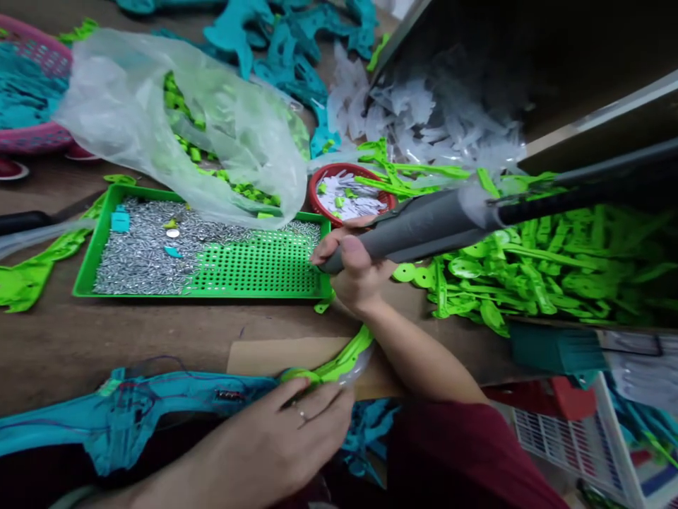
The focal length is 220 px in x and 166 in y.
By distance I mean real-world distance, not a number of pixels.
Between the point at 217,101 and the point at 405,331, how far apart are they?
420 millimetres

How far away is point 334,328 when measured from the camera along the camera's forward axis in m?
0.305

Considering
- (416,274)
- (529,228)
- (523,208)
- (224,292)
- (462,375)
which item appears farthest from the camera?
(529,228)

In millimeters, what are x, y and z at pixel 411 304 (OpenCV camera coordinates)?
(116, 107, 381)

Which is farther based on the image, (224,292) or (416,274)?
(416,274)

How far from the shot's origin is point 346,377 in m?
0.278

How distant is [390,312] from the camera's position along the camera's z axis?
9.91 inches

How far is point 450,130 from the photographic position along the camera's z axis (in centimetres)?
46.9

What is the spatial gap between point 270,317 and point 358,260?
169mm

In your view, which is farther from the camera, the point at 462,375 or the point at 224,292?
the point at 462,375

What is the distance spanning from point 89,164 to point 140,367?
30.0 centimetres

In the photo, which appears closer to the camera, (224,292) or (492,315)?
(224,292)

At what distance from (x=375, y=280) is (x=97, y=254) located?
10.39 inches

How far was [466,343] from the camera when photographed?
41.0cm

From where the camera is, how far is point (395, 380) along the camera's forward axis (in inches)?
12.44

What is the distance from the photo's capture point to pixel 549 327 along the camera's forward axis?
1.414 ft

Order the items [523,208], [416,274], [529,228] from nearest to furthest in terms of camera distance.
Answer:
[523,208] → [416,274] → [529,228]

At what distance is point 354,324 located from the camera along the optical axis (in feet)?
1.056

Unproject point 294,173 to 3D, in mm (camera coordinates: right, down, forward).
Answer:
(-47, -111, 227)

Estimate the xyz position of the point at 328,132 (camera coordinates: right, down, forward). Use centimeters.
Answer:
(-2.0, -27.8, 38.6)

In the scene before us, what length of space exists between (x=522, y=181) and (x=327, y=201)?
0.409 m

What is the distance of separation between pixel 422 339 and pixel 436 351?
0.027m

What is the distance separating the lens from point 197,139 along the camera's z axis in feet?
0.852
